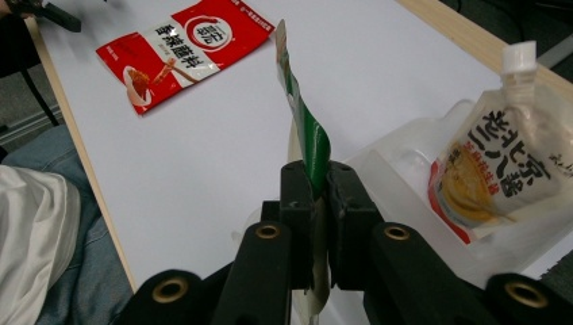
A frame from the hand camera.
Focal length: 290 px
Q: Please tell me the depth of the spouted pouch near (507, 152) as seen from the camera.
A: Roughly 20.7 centimeters.
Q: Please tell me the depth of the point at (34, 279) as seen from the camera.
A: Roughly 35.8 centimeters.
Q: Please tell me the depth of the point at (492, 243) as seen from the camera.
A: Roughly 28.6 centimeters.
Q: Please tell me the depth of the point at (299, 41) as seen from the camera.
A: Roughly 43.7 centimeters.
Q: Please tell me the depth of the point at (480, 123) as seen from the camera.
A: Roughly 22.3 centimeters.
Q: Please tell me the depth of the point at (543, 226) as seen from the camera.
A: Roughly 23.7 centimeters.
